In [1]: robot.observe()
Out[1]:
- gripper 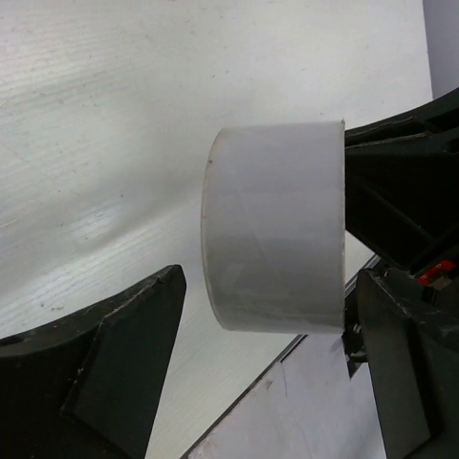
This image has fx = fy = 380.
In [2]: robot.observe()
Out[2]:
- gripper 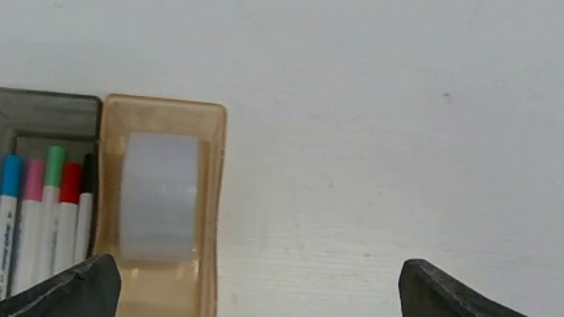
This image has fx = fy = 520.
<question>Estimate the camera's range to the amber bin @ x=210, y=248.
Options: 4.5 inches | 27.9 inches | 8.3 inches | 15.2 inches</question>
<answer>15.2 inches</answer>
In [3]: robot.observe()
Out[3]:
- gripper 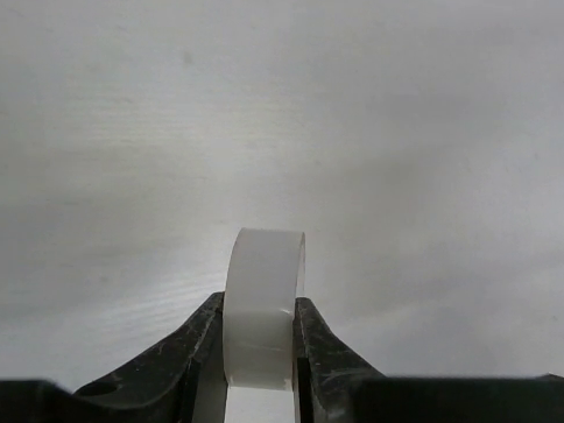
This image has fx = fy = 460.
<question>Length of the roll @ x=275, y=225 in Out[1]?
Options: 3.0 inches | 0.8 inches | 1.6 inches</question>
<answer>3.0 inches</answer>
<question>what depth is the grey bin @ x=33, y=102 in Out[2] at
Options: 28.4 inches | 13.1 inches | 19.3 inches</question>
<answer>13.1 inches</answer>
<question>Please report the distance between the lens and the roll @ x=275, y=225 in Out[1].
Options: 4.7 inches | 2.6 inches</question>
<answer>4.7 inches</answer>
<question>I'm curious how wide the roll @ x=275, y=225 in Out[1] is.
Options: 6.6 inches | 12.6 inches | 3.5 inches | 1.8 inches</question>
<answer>1.8 inches</answer>
